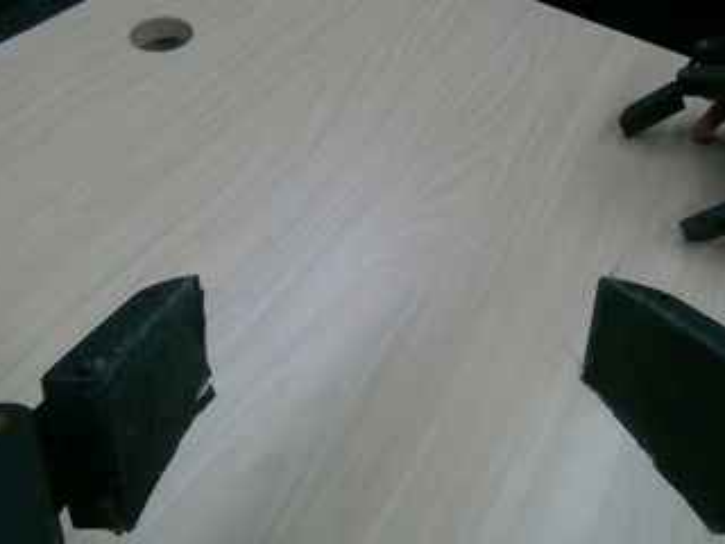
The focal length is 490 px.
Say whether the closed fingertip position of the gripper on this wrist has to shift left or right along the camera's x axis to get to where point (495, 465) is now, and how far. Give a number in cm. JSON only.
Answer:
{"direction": "right", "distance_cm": 5.2}

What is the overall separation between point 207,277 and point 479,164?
7.54 inches

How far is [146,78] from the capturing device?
0.356 metres

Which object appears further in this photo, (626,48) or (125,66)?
(626,48)

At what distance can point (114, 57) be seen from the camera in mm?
367

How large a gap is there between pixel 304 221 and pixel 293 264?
3.2 centimetres

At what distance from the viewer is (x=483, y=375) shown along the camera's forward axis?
9.80 inches

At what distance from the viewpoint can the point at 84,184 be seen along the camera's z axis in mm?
297

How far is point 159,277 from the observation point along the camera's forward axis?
26.5cm

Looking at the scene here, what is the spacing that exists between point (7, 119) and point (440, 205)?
0.969 feet

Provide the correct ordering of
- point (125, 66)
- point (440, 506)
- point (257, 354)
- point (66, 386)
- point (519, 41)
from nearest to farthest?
1. point (66, 386)
2. point (440, 506)
3. point (257, 354)
4. point (125, 66)
5. point (519, 41)

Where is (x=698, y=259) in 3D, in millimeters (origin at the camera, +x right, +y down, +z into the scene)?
(205, -8, 302)

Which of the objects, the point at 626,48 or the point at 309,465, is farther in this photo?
the point at 626,48

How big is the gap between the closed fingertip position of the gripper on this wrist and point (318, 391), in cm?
13.8

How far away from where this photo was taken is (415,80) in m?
0.377

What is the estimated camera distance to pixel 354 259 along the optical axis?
281 millimetres

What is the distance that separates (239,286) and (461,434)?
13.6 centimetres

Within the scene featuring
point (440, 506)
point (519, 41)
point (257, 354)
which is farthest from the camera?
point (519, 41)

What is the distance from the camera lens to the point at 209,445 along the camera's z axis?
0.719ft

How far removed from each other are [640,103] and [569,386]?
21.7 centimetres

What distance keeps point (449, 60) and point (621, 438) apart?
30.2cm

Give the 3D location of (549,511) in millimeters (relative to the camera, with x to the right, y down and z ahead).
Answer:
(82, 105, 216)

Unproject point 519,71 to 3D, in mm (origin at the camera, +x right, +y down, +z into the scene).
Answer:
(126, -161, 394)

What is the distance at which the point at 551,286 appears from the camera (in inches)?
11.08

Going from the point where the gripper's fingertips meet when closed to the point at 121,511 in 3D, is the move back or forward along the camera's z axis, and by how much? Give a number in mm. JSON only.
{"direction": "back", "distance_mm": 48}

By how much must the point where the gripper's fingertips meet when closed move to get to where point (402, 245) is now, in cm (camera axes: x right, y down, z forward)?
(1.5, -2.2, 17.6)
